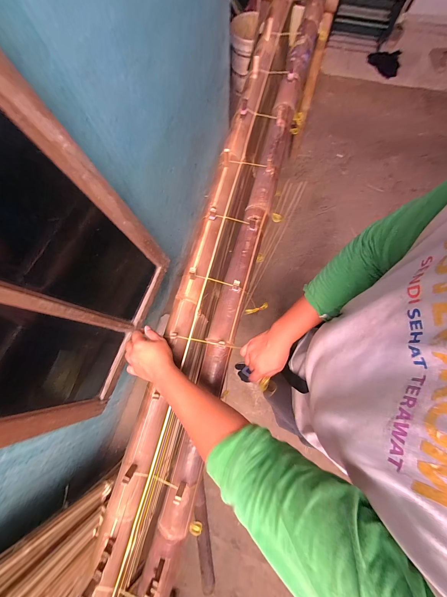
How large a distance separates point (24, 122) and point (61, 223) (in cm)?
36.2

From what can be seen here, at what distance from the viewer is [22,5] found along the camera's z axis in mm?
362

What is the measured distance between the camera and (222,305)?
0.62m

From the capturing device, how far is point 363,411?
0.821 feet

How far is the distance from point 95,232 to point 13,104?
16.51 inches

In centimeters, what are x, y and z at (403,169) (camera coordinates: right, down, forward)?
(135.9, -97.3, 171.7)

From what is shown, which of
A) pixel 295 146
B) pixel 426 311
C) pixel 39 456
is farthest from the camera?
pixel 295 146

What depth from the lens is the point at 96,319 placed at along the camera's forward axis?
0.60m

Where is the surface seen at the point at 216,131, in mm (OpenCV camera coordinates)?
(-38, -955, 1307)

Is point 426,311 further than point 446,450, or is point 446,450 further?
point 426,311

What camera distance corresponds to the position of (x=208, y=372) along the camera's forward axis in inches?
22.08

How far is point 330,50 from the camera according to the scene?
1830 mm

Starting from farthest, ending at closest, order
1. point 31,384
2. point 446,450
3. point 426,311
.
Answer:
point 31,384, point 426,311, point 446,450

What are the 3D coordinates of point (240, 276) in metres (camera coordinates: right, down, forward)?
(0.045, -0.059, 0.613)

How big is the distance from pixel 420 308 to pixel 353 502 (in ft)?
0.63

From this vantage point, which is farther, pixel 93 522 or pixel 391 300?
pixel 93 522

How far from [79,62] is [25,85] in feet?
0.75

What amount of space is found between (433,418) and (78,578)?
4.075ft

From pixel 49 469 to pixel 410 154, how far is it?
2859 mm

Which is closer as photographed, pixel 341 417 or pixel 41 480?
pixel 341 417

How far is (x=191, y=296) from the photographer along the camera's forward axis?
23.87 inches

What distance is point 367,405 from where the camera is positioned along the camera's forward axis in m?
0.25

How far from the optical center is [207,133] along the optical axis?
1.22 meters
